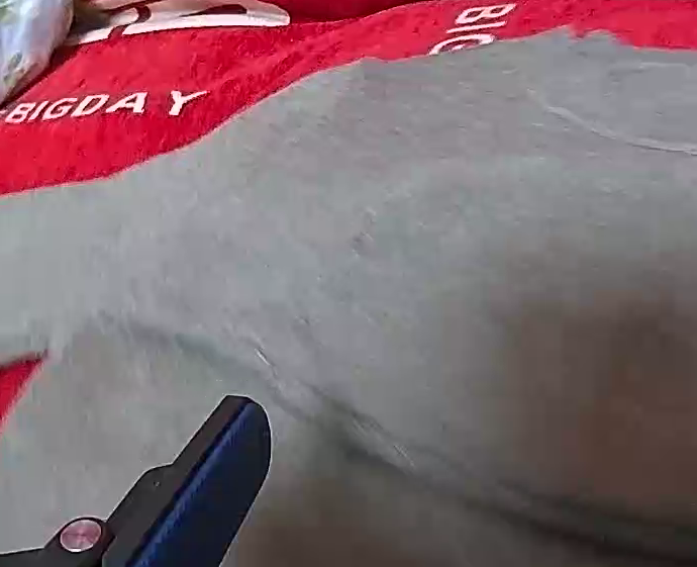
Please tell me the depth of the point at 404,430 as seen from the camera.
The camera is 15.0 centimeters from the point at 404,430.
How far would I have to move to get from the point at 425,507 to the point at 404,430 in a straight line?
Estimated: 2.2 centimeters.
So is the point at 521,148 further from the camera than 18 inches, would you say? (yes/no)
No
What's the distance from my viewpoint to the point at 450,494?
Approximately 13.4 centimeters.
